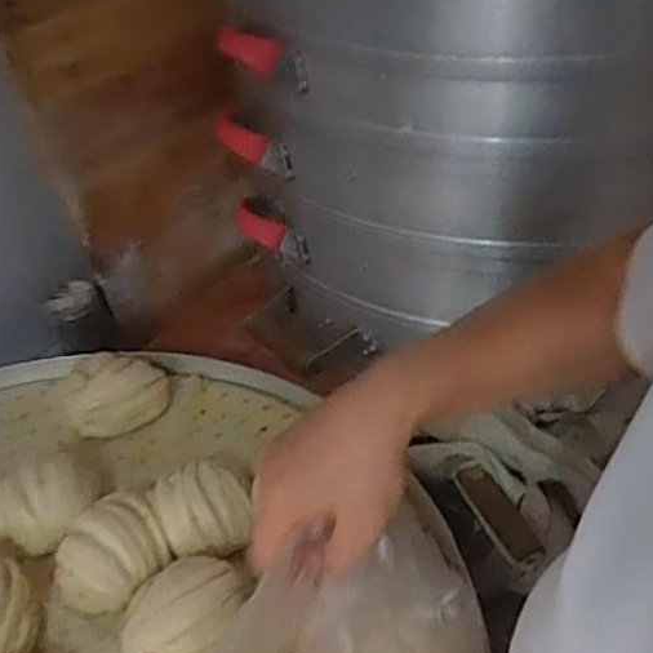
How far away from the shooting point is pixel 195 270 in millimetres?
1011

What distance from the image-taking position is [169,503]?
0.638 meters

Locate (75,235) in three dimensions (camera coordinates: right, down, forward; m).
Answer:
(-0.308, -0.112, 0.921)

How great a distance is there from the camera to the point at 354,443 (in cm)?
39.4

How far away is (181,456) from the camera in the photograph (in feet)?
2.485

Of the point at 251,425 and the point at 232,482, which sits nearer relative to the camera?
the point at 232,482

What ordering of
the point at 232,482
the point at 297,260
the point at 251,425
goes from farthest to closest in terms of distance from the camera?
the point at 297,260, the point at 251,425, the point at 232,482

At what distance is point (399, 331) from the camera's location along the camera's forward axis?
0.819m

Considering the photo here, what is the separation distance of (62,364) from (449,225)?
44.6 cm

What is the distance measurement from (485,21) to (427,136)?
0.359ft

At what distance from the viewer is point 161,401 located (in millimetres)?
779

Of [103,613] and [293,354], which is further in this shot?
[293,354]

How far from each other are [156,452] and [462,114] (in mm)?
435

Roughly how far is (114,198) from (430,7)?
49.5 centimetres

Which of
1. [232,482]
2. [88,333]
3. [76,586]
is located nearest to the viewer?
[76,586]

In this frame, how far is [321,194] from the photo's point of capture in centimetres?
78.8

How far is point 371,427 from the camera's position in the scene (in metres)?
0.394

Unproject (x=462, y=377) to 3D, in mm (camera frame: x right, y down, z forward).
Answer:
(73, 27, 409)

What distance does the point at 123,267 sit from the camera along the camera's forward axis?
0.950m

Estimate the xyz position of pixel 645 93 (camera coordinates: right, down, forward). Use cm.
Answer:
(26.0, -19.0, 61.5)

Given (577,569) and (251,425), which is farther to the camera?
(251,425)

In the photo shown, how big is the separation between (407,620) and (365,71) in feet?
1.478

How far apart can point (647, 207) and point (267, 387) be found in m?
0.403
